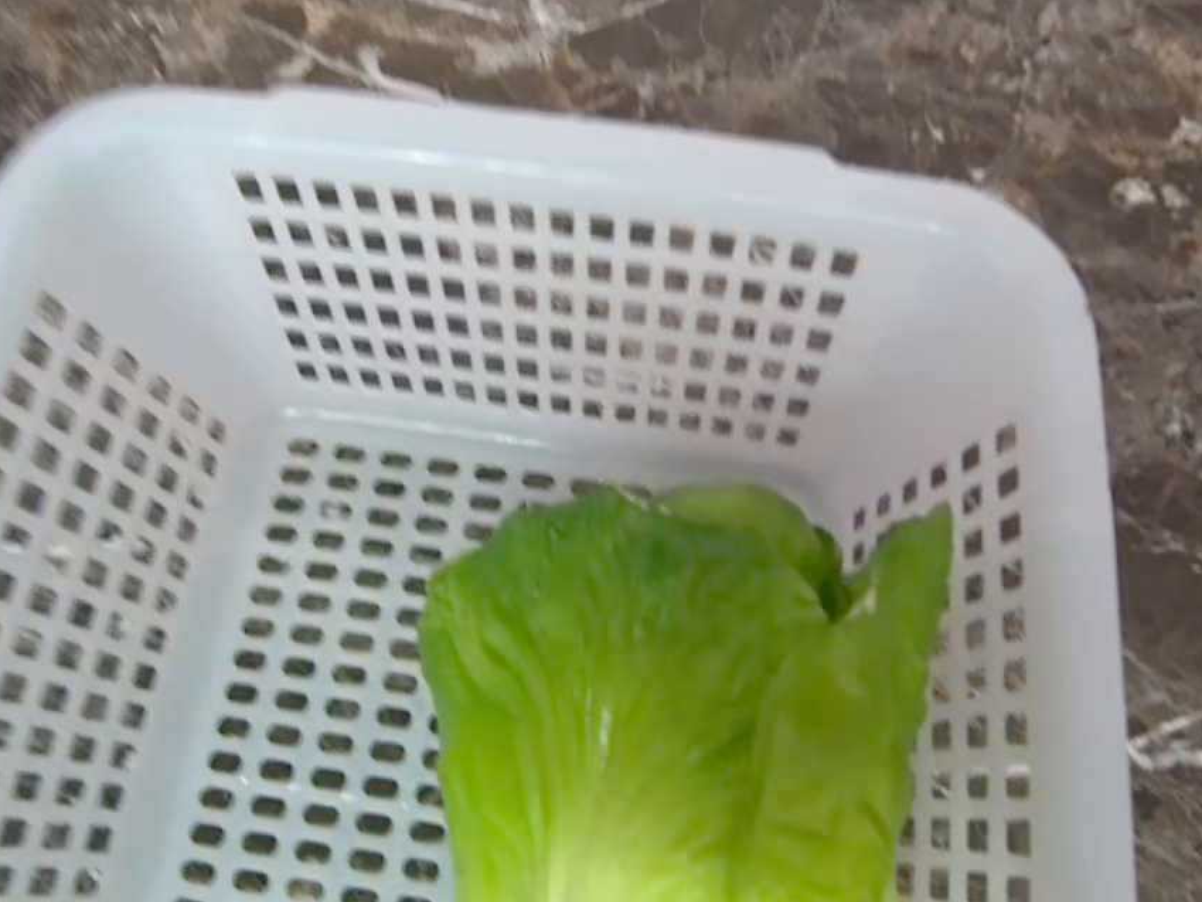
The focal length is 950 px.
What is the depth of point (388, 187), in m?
0.244
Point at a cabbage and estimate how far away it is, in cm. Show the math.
Pixel: (677, 861)
Endpoints: (456, 897), (898, 897)
Span in the image = 898 - 456 = 442 px
Real span: about 9.4 cm
Distance = focal length * real span / span in the image = 950 * 9.4 / 442 = 20.2 cm
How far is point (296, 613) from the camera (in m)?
0.299
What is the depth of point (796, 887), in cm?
18.1
